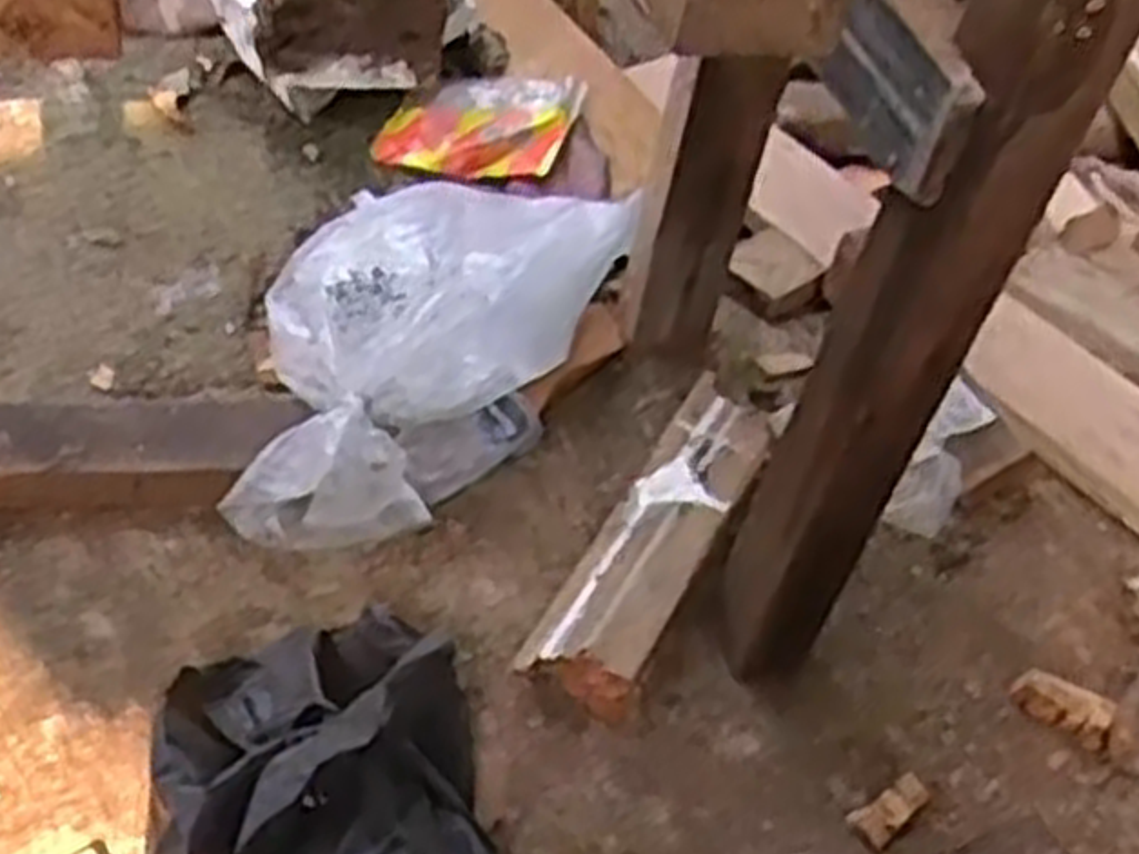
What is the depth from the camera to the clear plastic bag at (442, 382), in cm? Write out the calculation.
Opposite edges: (223, 517), (635, 199)
Physical size across the line of sight ≈ 32.2 cm
Size in the image = √((635 − 223)² + (517 − 199)²) = 520 px
Focal length ≈ 1430 px
Depth = focal length × physical size ÷ size in the image = 1430 × 32.2 ÷ 520 = 88.6 cm
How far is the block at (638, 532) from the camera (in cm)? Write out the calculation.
Opposite edges: (743, 404), (567, 695)
Physical size across the line of sight ≈ 20.0 cm
Size in the image = √((743 − 567)² + (695 − 404)²) = 340 px
Depth = focal length × physical size ÷ size in the image = 1430 × 20.0 ÷ 340 = 84.1 cm
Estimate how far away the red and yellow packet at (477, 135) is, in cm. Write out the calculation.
Opposite edges: (380, 129), (572, 128)
Physical size across the line of sight ≈ 15.7 cm
Size in the image = √((572 − 380)² + (129 − 128)²) = 192 px
Depth = focal length × physical size ÷ size in the image = 1430 × 15.7 ÷ 192 = 116.9 cm
